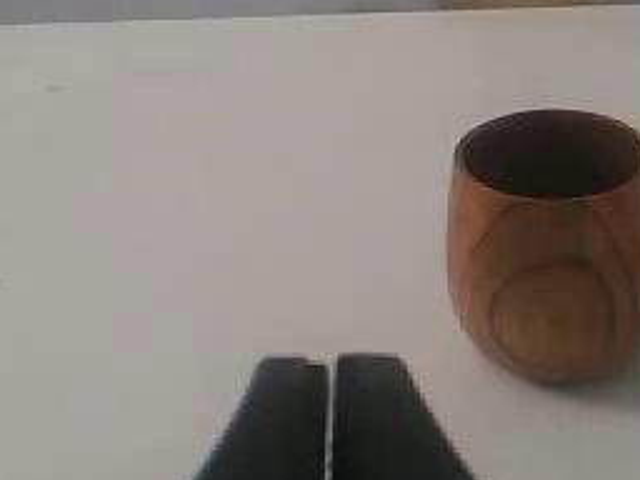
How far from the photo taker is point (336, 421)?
103mm

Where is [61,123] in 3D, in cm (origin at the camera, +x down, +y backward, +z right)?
(-6.1, -64.4, -13.6)

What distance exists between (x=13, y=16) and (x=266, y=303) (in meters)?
0.421

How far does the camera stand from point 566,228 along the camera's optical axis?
390 millimetres

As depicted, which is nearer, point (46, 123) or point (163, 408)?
point (163, 408)

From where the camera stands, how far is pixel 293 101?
2.121ft

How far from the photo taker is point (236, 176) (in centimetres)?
57.6

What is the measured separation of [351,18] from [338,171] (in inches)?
8.01

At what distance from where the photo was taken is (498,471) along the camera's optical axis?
0.398 metres

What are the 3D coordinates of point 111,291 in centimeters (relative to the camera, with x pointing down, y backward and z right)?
(2.0, -50.2, -8.4)

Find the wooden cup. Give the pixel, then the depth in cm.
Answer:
[556, 241], 39.2 cm

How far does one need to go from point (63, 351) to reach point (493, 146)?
17.8 cm

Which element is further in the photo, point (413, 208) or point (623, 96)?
point (623, 96)

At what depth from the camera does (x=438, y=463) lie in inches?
3.78

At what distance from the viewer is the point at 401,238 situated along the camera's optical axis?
1.696 ft

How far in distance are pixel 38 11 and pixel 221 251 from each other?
364 mm

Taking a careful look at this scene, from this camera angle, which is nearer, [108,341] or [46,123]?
[108,341]

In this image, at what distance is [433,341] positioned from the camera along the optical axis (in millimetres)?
456
